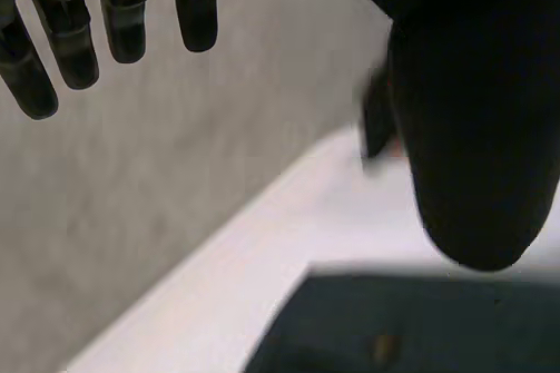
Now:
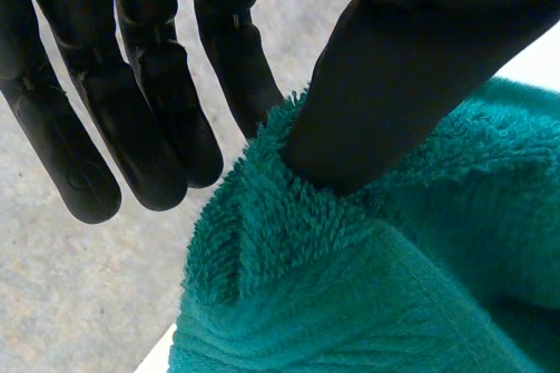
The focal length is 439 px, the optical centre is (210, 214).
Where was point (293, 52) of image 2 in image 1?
[188, 150]
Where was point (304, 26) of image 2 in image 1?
[205, 126]
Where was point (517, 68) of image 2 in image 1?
[391, 220]
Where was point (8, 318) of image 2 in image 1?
out of view
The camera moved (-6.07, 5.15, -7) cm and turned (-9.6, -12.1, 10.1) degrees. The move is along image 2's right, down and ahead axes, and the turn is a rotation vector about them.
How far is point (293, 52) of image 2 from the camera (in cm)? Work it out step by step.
Same point in image 1: (188, 150)
Lens distortion: small
With the camera's turn undone = (188, 150) rotated by (9.6, 12.1, -10.1) degrees = (264, 68)
Disparity in x = 264 - 293 = -29 px
Pixels from centre = 264 - 210 = 54 px
Depth = (focal length · move right - pixels from centre · move ahead) / disparity = (439 · (-6.07) - 54 · (-7)) / (-29) = (-2664.73 - (-378)) / (-29) = -2286.73 / (-29) = 78.9 cm
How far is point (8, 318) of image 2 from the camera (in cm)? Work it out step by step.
Same point in image 1: out of view, so can't triangulate
Depth by eye ≈ 60.3 cm
